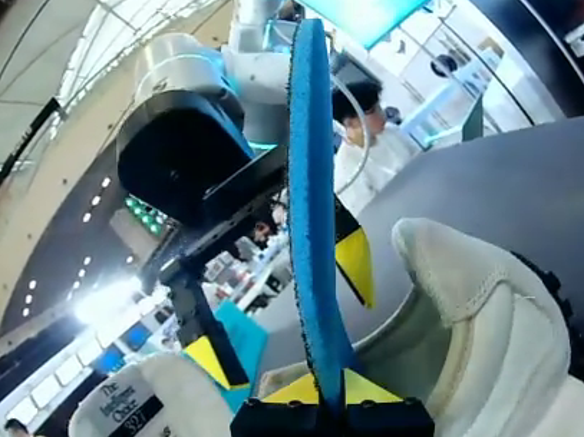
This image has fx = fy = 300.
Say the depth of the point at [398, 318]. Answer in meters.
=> 0.129
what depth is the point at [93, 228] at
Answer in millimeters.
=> 6017
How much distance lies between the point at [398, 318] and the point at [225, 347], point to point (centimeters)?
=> 10.4
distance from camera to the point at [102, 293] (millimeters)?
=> 5883
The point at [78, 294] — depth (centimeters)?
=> 556.6
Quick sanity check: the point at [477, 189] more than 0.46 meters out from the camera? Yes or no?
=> no
